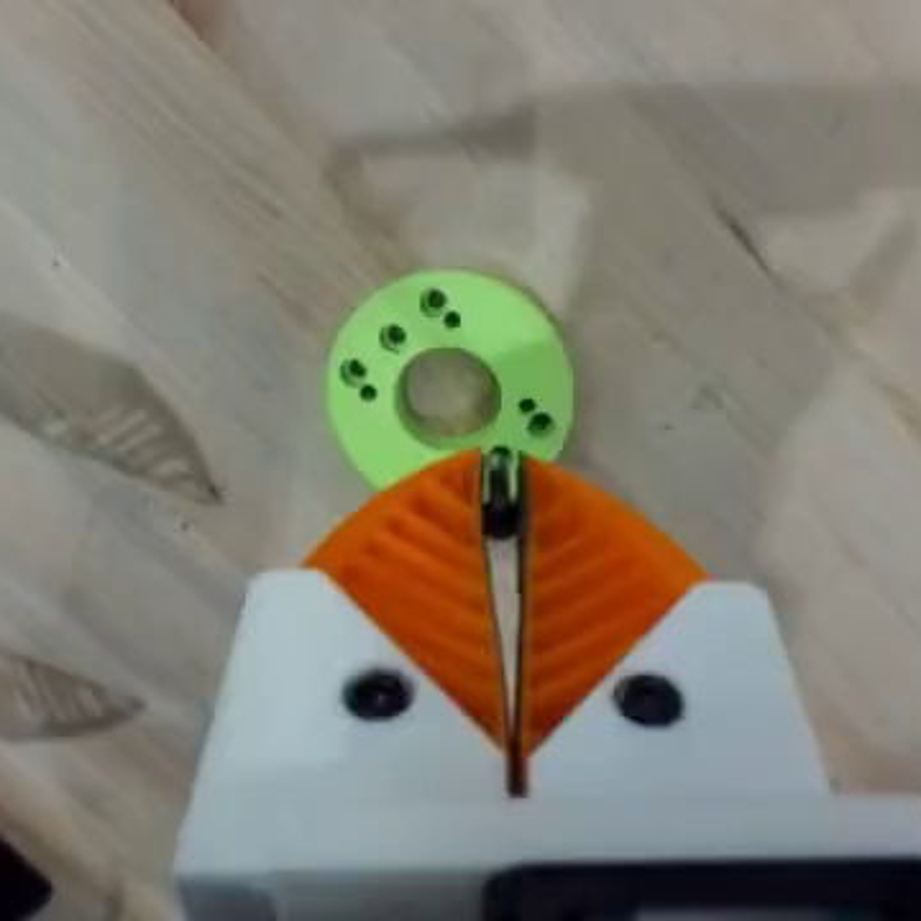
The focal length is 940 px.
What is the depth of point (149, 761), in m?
0.41
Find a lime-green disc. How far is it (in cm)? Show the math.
Position in the image: (466, 310)
Edges: (325, 392), (565, 352)
Apparent span = √((565 - 325)² + (392 - 352)²) = 243 px
Real span ≈ 8.8 cm
Depth = focal length · real span / apparent span = 940 · 8.8 / 243 = 34.0 cm
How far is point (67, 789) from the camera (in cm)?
41.7
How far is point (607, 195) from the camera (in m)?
0.33
